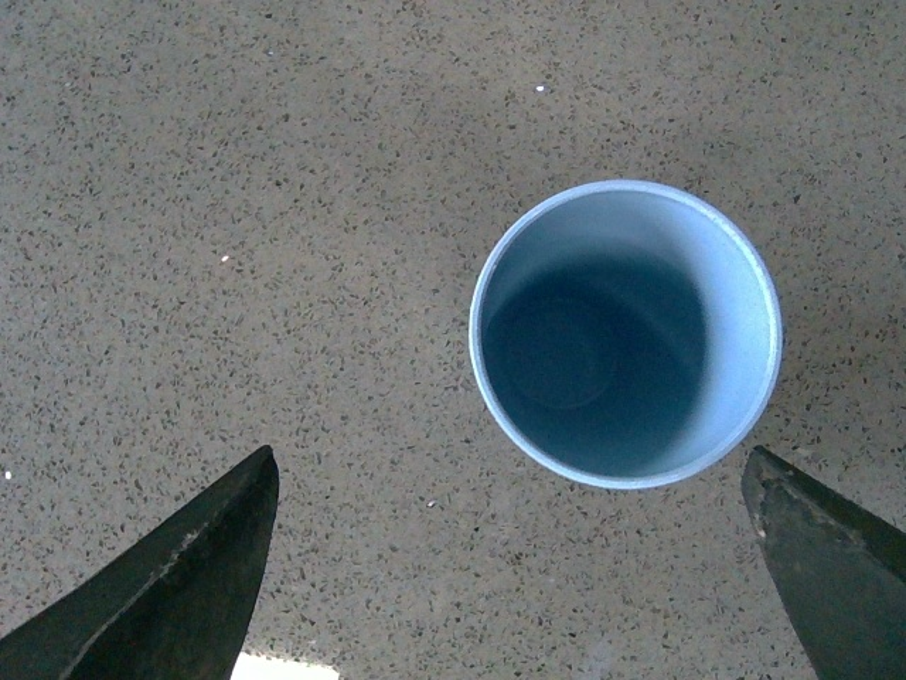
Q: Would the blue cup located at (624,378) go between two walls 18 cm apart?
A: Yes
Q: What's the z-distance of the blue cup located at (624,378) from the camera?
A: 23.5 cm
